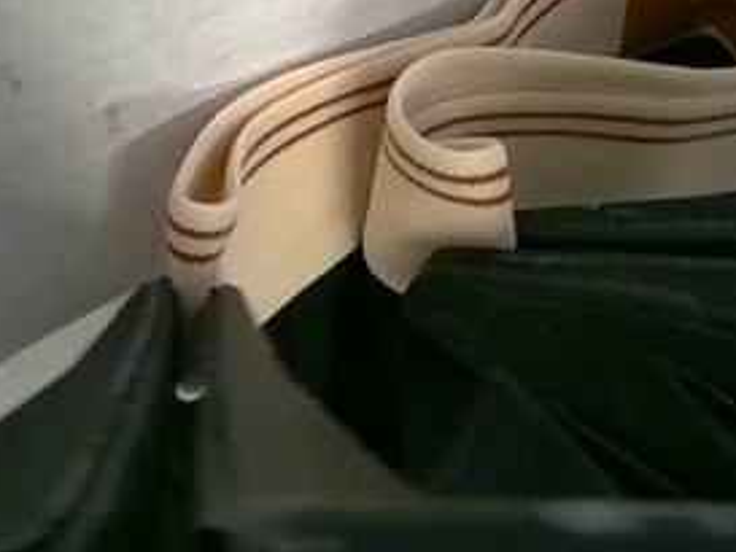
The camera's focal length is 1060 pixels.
Between the point at (672,386) and the point at (470,111), the one that lies farther from the camera is the point at (470,111).
Ranking the point at (57,254) and the point at (718,114) by depth, the farther comes out as the point at (718,114).
From the lens, the point at (392,79) is about 16.2 cm away.
From the lens, the point at (397,424) is about 17.7 cm away.
In this image, the depth of the point at (49,364) is roughly 15.1 cm.
The segment joining the point at (57,254) and the point at (470,111) has a length of 6.6 cm.
The distance of the point at (718,114) from the point at (392,79) is about 5.3 cm.
